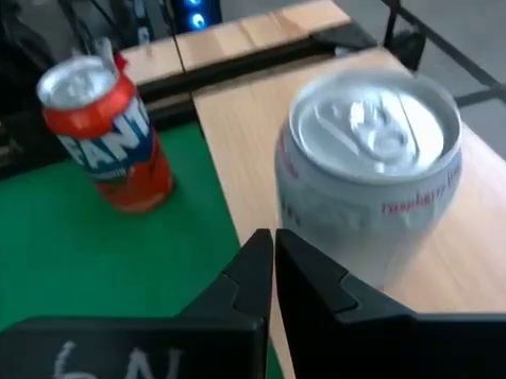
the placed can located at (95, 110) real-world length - 5 in.
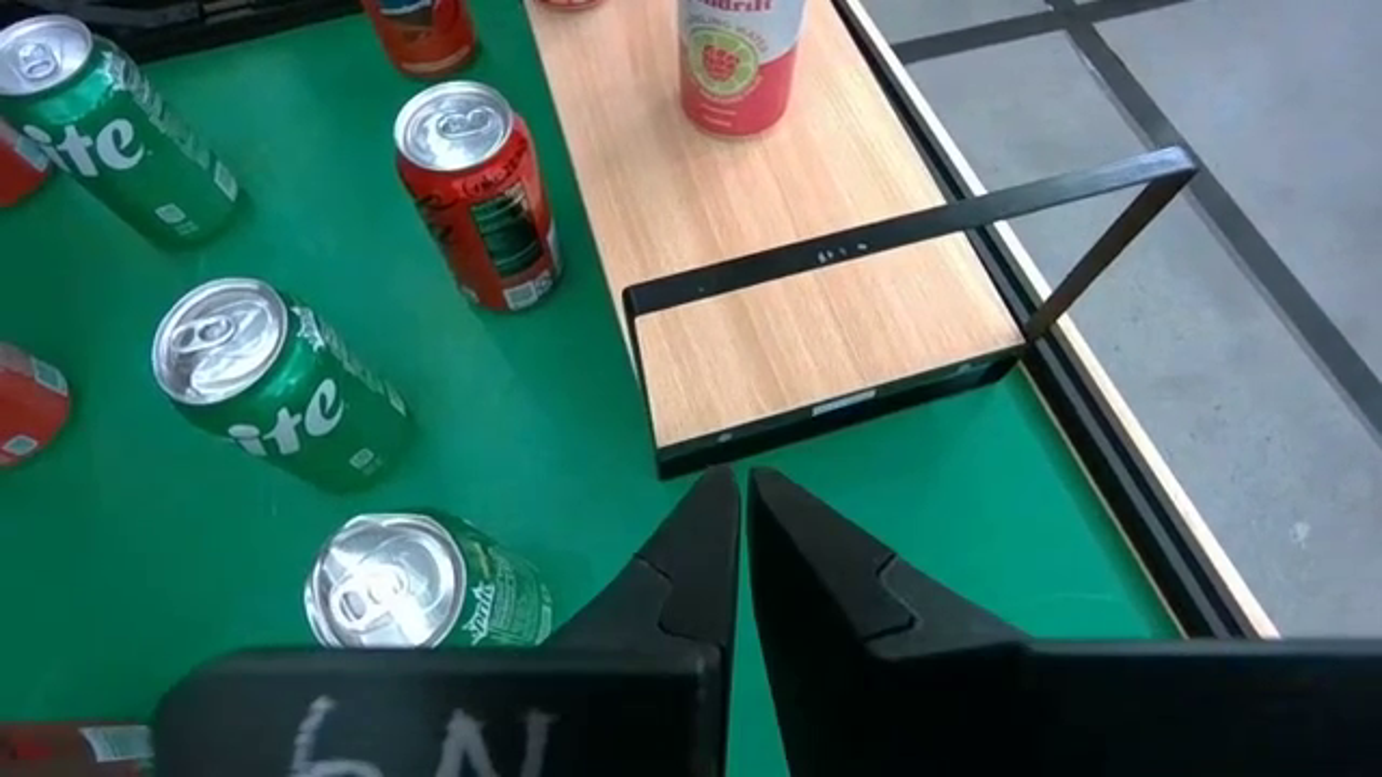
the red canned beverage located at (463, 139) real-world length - 5 in.
